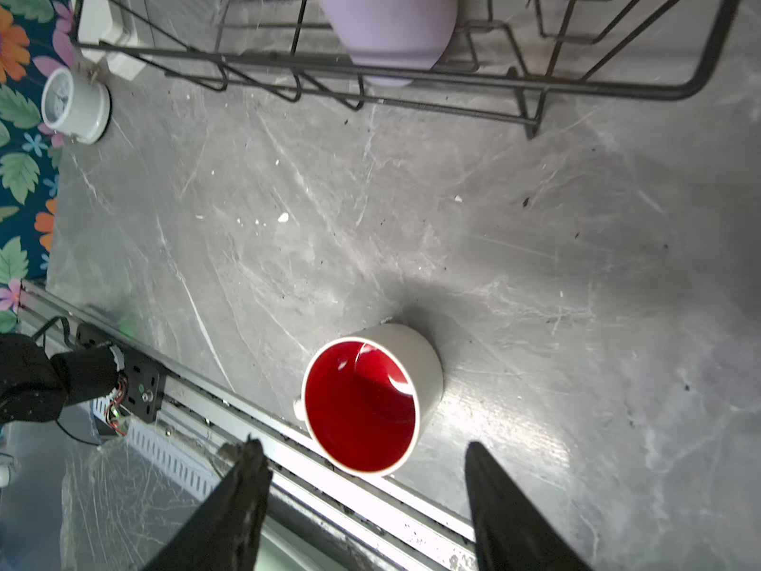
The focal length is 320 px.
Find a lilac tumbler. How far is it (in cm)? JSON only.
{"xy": [391, 32], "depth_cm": 20.5}
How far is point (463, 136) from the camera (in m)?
0.259
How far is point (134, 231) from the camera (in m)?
0.443
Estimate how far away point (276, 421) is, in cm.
33.4
